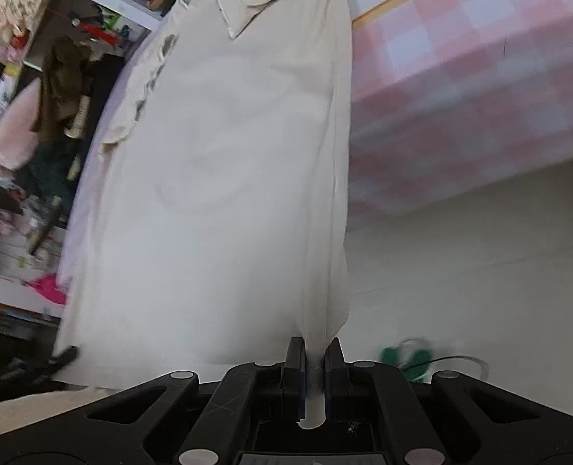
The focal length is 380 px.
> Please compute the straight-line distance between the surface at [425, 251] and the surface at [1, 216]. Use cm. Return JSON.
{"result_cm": 328.8}
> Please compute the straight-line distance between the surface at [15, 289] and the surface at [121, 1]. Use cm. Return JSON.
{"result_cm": 319.1}
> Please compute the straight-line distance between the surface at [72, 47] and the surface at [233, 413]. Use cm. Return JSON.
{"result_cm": 100.7}
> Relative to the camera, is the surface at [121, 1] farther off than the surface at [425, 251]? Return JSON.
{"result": false}
